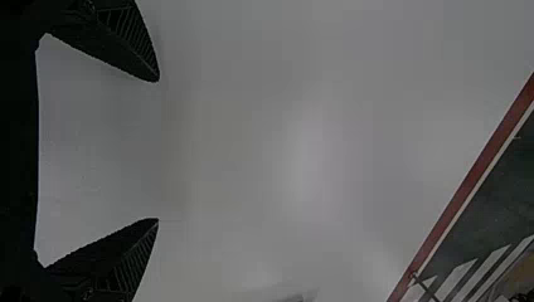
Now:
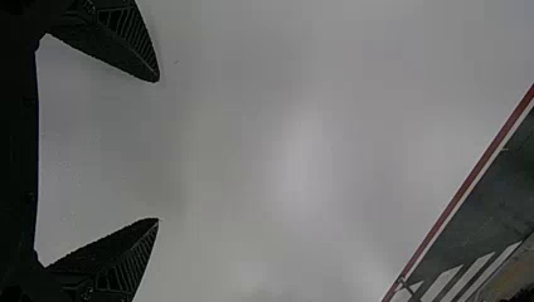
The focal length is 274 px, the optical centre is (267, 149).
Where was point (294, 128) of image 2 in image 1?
[284, 99]
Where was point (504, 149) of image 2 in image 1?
[516, 138]
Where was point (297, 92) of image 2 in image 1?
[286, 57]
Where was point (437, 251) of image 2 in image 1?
[450, 244]
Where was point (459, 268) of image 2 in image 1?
[473, 262]
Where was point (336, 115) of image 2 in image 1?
[331, 84]
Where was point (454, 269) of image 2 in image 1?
[468, 263]
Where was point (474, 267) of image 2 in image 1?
[489, 260]
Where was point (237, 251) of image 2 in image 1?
[232, 237]
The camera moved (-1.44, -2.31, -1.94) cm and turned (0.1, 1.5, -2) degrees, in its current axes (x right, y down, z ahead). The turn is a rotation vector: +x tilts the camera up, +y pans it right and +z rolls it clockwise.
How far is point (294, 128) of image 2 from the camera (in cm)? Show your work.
In image 1: (284, 99)
Lens distortion: small
Without the rotation = (284, 99) rotated by (-0.1, -1.5, 2) degrees = (279, 100)
Disparity in y = 100 - 128 = -28 px
Pixels from centre = 100 - 149 = -49 px
Depth = (focal length * move down - pixels from centre * move ahead) / disparity = (274 * (-2.31) - (-49) * (-1.94)) / (-28) = (-632.94 - 95.06) / (-28) = -728 / (-28) = 26.0 cm
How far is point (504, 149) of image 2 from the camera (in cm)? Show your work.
In image 1: (516, 138)
Lens distortion: small
Without the rotation = (516, 138) rotated by (-0.1, -1.5, 2) degrees = (503, 147)
Disparity in y = 147 - 149 = -2 px, too small to triangulate
Depth by eye: about 253.3 cm
